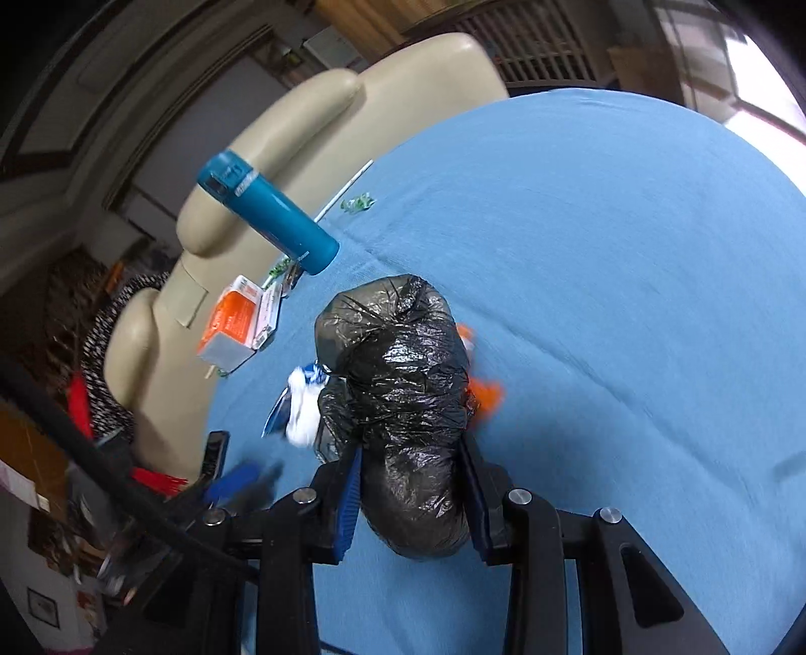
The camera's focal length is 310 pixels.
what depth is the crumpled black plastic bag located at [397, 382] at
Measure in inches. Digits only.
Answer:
4.1
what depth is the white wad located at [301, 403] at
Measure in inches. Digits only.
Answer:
9.0
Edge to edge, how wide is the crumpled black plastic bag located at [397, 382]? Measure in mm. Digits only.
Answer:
55
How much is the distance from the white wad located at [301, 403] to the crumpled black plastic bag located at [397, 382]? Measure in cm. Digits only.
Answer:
15.1
